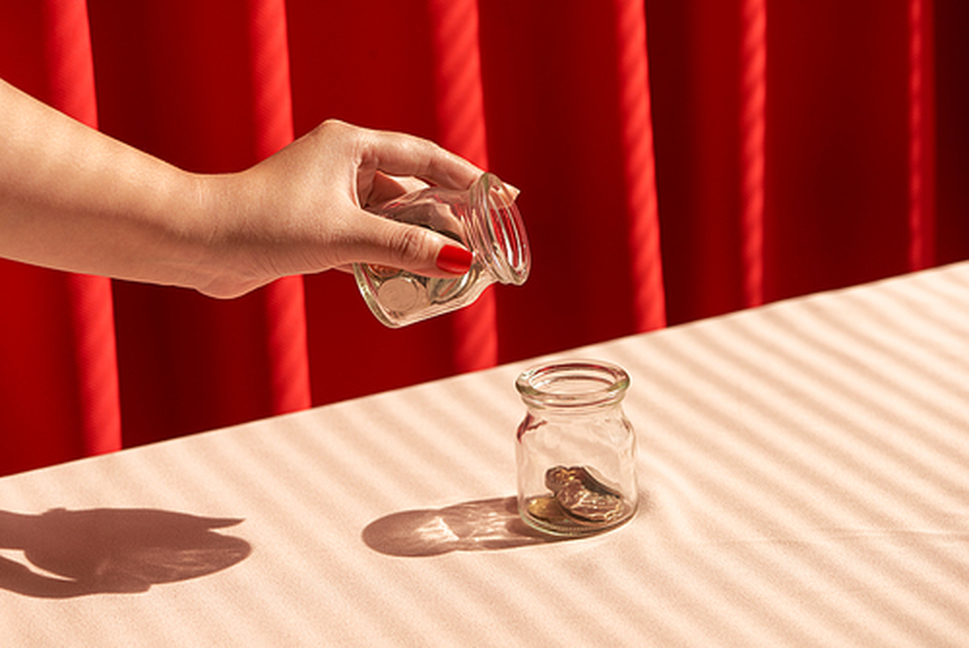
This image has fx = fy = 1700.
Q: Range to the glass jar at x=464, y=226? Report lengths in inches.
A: 33.3in.
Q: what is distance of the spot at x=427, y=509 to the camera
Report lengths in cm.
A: 85.1cm.
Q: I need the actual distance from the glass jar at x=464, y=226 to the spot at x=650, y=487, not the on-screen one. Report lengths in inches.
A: 6.4in.
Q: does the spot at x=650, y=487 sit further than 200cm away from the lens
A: No.
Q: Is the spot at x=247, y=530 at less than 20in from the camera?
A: No.
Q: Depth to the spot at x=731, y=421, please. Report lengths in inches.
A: 36.4in.
